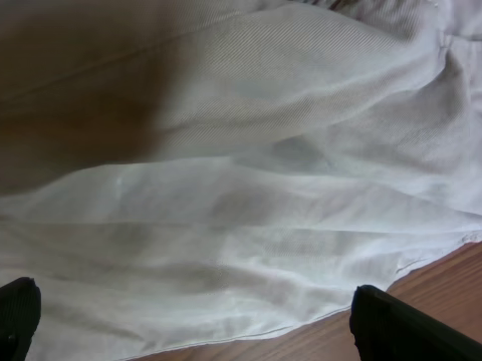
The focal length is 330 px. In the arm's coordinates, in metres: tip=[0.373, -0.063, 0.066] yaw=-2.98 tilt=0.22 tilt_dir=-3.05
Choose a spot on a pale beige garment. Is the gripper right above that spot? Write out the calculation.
Pale beige garment: pixel (258, 94)
Going straight down, the gripper lands at: (163, 179)
Offset right in the picture ≈ 0.043 m
Offset up in the picture ≈ 0.042 m
Picture right, in the arm's axes = (cos(yaw), sin(yaw)) = (cos(-2.98), sin(-2.98)) = (-0.987, -0.161)
Picture up, in the arm's axes = (-sin(yaw), cos(yaw)) = (0.161, -0.987)
Move = offset right × picture right + offset up × picture up = 0.043 × (-0.987, -0.161) + 0.042 × (0.161, -0.987) = (-0.036, -0.048) m
New position = tip + move = (0.373, -0.063) + (-0.036, -0.048) = (0.337, -0.111) m
Length of the move = √((-0.036)² + (-0.048)²) = 0.060 m
Lined up (within 0.02 m)? 0.060 ≥ 0.02, so no
